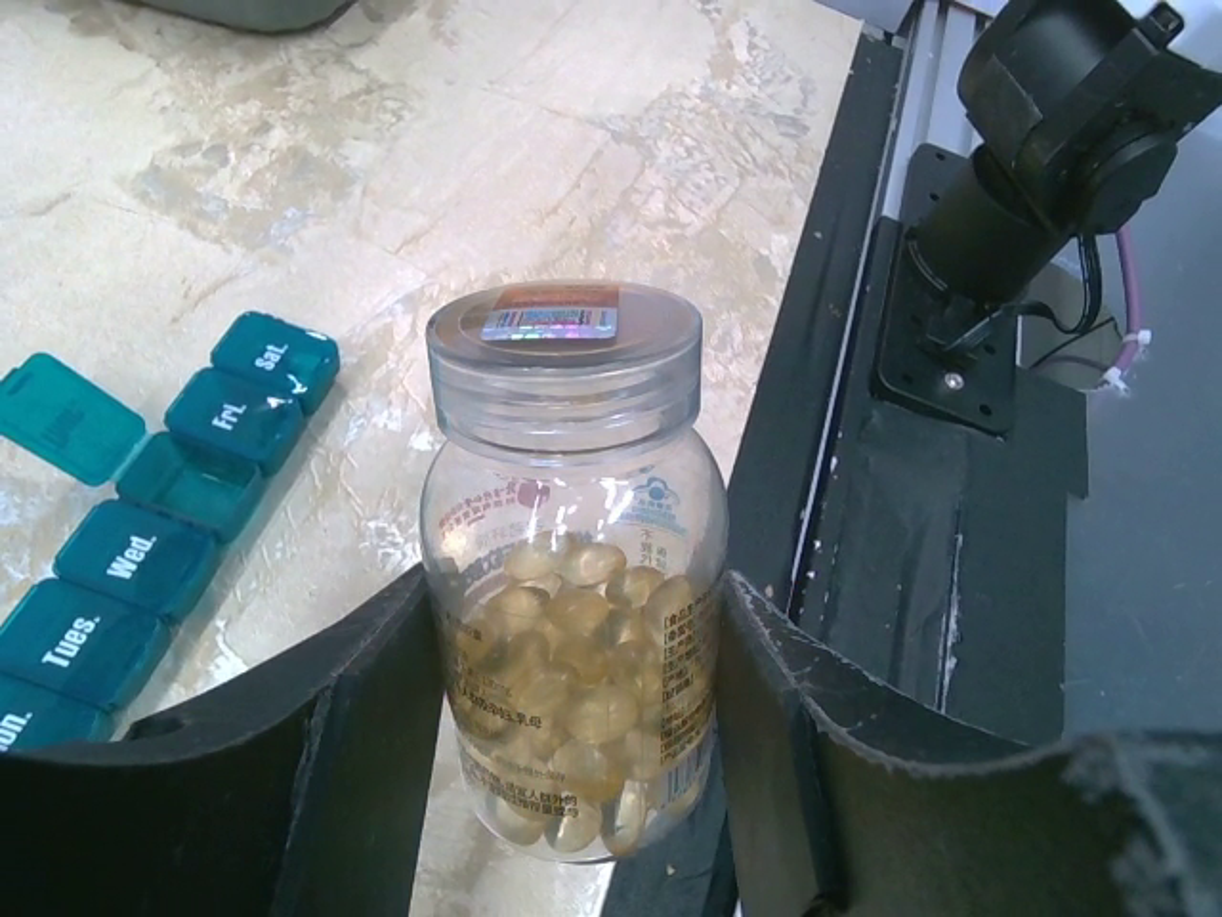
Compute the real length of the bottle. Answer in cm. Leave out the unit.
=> 9.9
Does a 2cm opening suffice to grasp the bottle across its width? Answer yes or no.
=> no
